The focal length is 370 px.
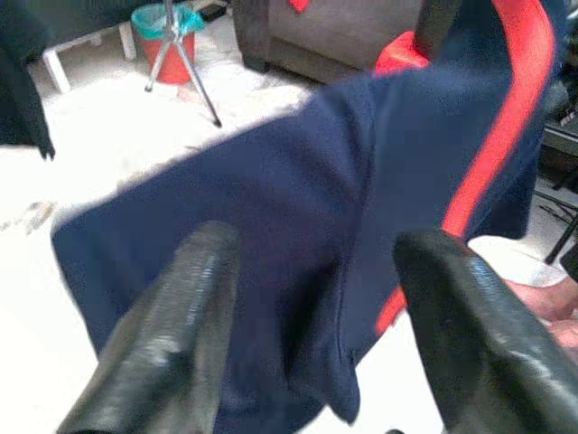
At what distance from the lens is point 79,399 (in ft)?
0.179

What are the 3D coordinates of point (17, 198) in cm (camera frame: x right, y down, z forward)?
(-79.6, -5.6, 104.4)

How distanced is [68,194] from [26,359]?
1.555ft

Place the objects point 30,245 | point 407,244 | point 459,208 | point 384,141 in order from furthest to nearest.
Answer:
point 30,245
point 459,208
point 384,141
point 407,244

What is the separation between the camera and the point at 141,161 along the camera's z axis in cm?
119.6

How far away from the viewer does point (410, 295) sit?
0.093 m

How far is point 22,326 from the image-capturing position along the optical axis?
836mm

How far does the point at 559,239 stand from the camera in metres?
1.160

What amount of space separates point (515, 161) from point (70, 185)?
47.64 inches

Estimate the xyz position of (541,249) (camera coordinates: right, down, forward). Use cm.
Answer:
(82.1, 10.3, 119.4)

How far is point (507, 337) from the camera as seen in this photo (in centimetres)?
5.7

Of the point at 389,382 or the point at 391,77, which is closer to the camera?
the point at 391,77

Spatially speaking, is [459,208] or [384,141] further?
[459,208]

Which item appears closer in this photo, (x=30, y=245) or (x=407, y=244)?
(x=407, y=244)

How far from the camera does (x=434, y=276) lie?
7.7 cm

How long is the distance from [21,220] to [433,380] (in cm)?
120.8

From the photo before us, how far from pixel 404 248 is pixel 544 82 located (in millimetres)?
107

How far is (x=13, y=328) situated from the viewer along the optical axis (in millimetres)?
832

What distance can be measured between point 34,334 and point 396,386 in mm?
838

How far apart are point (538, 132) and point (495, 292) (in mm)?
136

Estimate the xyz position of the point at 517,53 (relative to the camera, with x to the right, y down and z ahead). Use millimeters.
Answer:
(89, -65, 143)

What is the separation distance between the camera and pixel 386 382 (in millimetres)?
838

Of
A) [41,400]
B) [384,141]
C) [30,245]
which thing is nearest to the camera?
[384,141]
